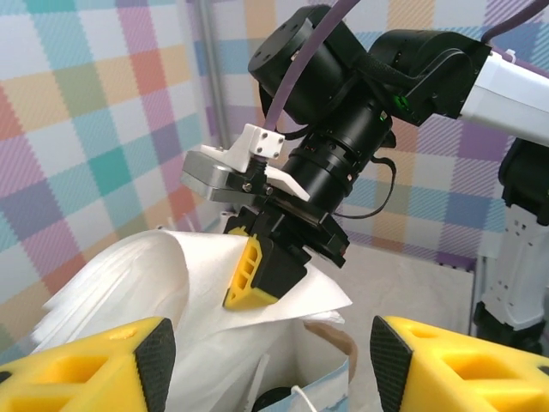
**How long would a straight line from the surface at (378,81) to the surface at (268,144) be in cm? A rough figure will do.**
11 cm.

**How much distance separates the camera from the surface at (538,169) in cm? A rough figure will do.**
37 cm.

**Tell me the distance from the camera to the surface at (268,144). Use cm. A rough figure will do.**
20 cm.

